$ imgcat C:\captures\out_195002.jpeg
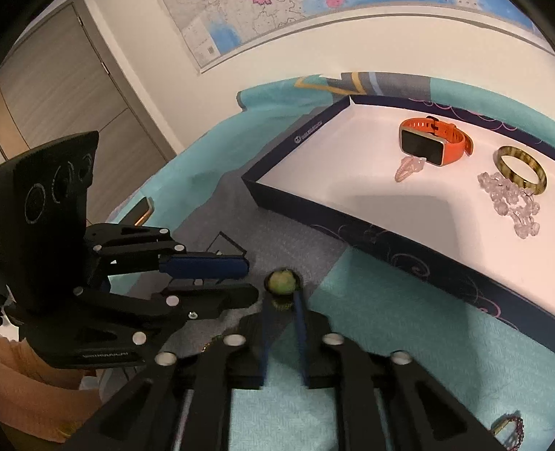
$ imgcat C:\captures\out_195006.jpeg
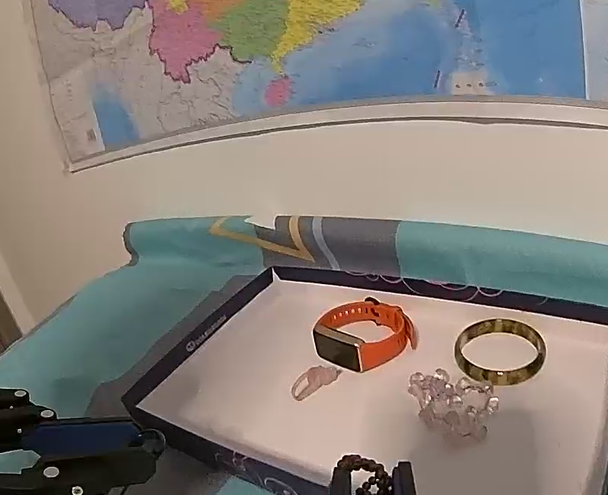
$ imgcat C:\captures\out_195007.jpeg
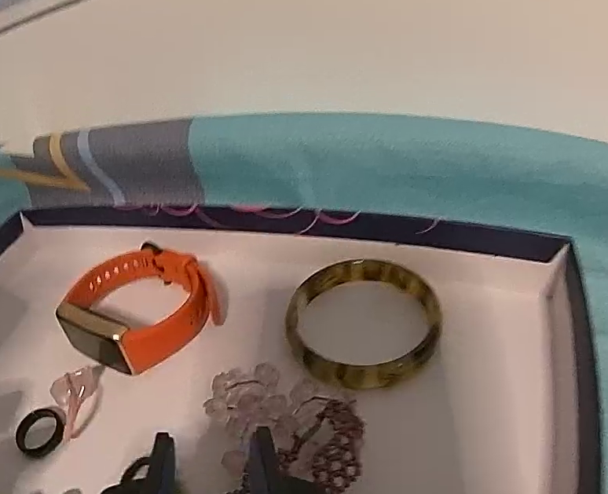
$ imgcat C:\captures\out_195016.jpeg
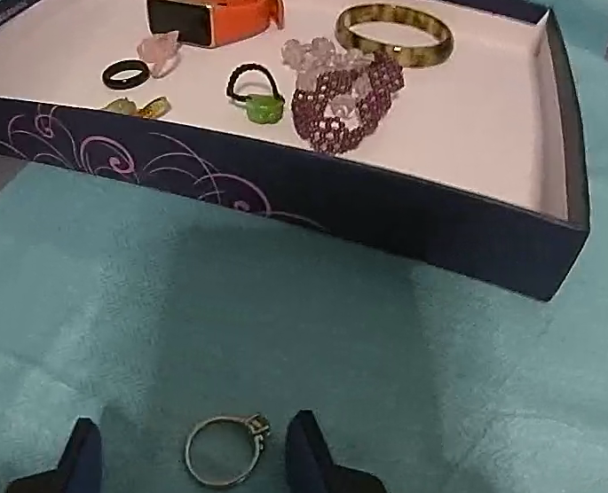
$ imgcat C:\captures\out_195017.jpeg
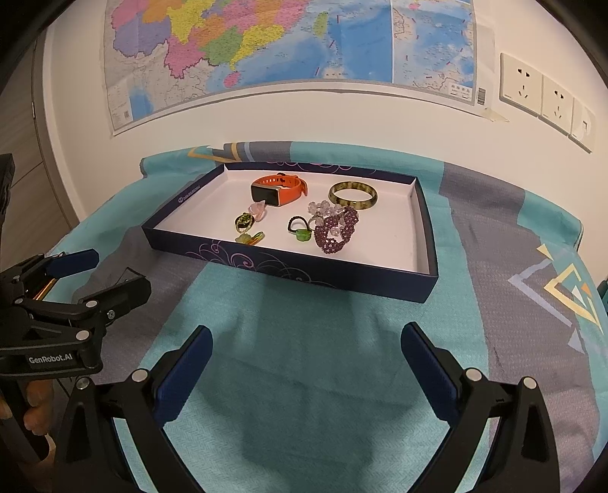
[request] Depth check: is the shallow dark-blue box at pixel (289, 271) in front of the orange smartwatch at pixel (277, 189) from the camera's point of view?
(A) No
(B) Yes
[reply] (B)
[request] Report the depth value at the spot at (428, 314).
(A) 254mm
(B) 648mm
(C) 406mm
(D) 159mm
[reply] (D)
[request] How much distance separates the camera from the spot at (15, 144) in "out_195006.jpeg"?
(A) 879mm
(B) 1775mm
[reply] (A)
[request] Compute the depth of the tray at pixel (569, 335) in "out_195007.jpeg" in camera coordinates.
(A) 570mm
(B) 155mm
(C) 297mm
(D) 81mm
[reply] (B)
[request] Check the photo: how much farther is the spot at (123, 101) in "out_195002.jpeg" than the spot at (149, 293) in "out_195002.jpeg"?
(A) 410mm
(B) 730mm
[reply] (B)
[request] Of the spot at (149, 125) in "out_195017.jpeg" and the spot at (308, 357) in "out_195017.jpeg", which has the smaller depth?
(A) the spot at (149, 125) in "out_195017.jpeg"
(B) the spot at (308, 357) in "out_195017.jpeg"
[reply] (B)
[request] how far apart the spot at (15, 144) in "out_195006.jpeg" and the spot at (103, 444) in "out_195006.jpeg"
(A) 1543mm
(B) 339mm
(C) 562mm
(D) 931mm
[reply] (D)
